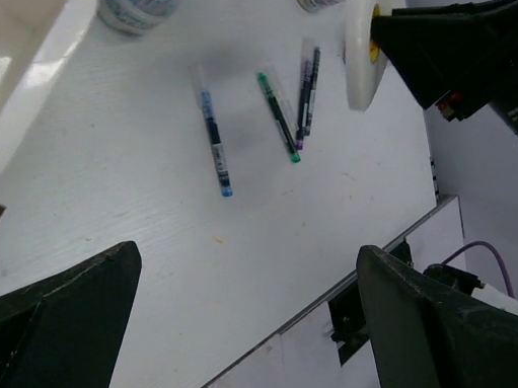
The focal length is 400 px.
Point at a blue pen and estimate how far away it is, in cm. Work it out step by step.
Pixel: (198, 72)
Edges: (195, 65), (229, 196)
Span in the image = sqrt((229 - 195)^2 + (196 - 65)^2) = 135 px
True span: about 13.9 cm
Depth = focal length * true span / span in the image = 400 * 13.9 / 135 = 41.2 cm
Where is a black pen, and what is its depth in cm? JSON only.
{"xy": [316, 51], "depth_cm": 50.8}
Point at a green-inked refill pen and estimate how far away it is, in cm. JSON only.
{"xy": [263, 79], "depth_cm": 45.7}
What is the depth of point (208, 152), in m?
0.421
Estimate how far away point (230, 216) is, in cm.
44.4
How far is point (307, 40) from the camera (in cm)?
50.2
